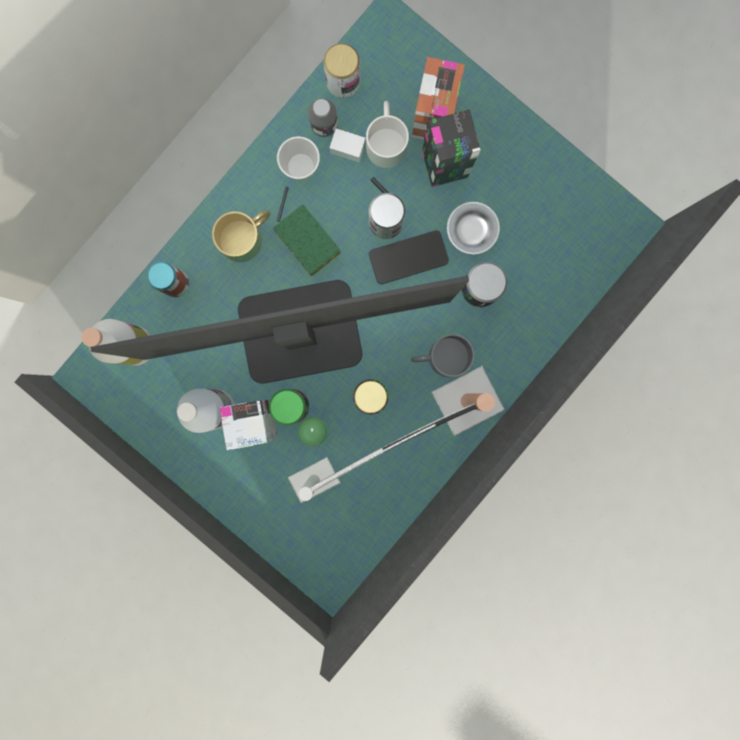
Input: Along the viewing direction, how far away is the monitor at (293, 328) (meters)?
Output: 1.6 meters or so.
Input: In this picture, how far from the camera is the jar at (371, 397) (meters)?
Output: It's about 1.7 meters away.
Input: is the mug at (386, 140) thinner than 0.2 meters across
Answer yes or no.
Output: yes
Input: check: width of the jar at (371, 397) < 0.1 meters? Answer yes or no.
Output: yes
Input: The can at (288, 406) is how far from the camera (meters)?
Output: It's roughly 1.8 meters from the lens.
